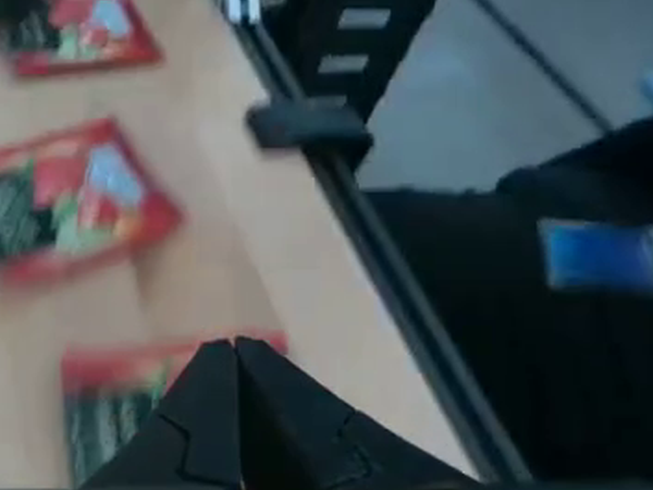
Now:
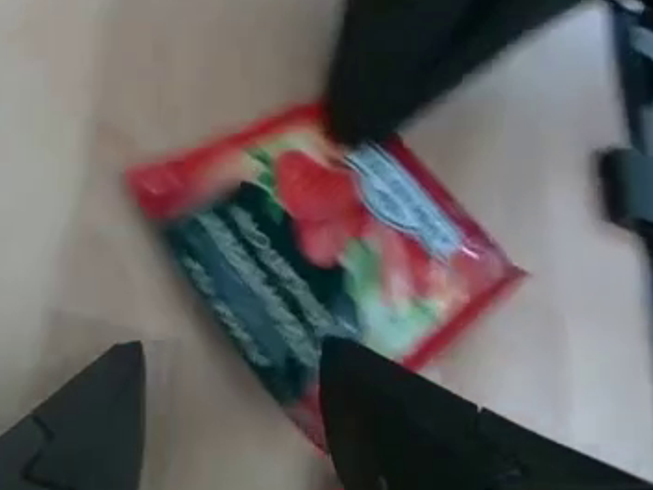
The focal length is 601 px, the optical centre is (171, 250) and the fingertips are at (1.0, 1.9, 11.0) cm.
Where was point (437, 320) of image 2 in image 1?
[119, 238]
